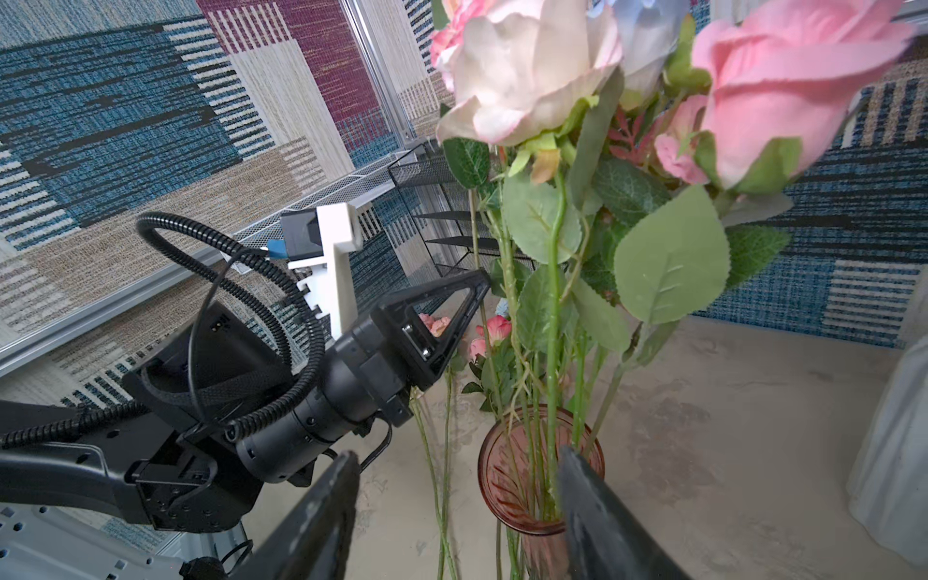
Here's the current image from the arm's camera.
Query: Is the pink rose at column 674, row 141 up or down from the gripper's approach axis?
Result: up
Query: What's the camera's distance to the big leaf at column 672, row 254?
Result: about 14.2cm
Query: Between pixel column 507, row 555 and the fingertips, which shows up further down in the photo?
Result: pixel column 507, row 555
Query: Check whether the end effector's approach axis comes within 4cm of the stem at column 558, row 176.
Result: nope
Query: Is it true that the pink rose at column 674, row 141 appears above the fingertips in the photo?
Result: yep
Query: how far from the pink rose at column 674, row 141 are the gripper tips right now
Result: about 15.6cm
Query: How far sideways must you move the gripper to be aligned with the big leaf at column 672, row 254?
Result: 9.2cm to the right
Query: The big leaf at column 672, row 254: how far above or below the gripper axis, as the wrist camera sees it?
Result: 3.6cm up
